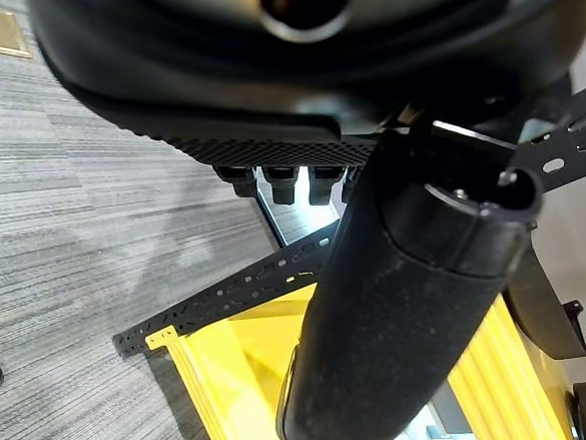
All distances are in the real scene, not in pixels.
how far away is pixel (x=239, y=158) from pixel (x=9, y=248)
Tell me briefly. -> Best guess: 25.3 in.
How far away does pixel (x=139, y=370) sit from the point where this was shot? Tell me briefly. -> Approximately 22.7 in.
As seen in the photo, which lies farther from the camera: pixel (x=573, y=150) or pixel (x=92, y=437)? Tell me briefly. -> Pixel (x=92, y=437) is the farther one.
